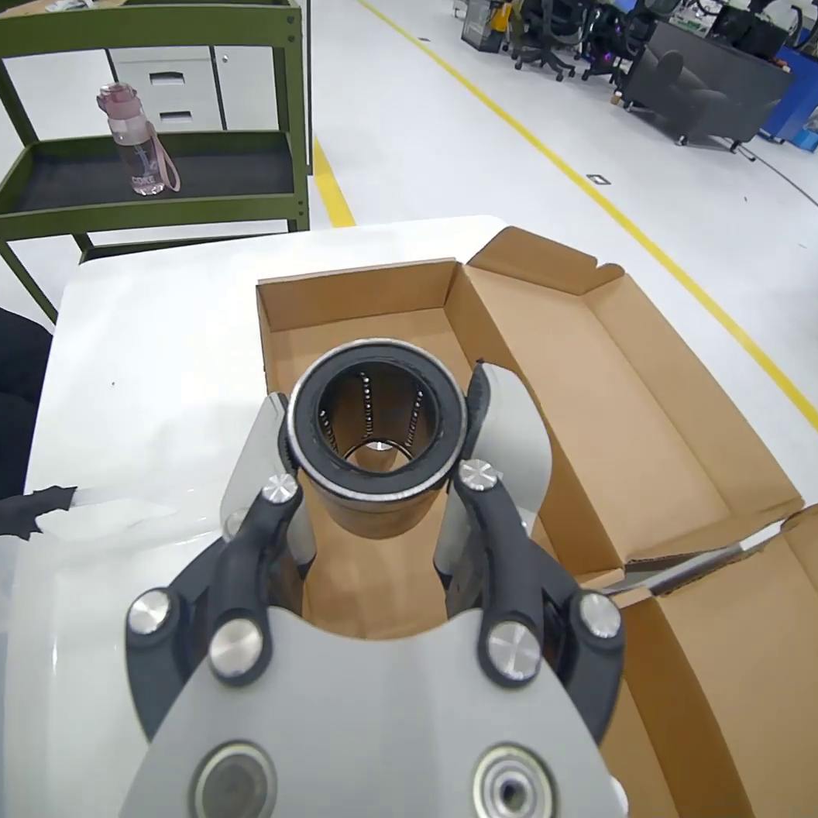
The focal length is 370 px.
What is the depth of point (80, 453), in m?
0.32
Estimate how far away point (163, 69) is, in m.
1.35
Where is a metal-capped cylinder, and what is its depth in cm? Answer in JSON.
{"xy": [382, 481], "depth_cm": 9.9}
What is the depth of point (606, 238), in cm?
163.3
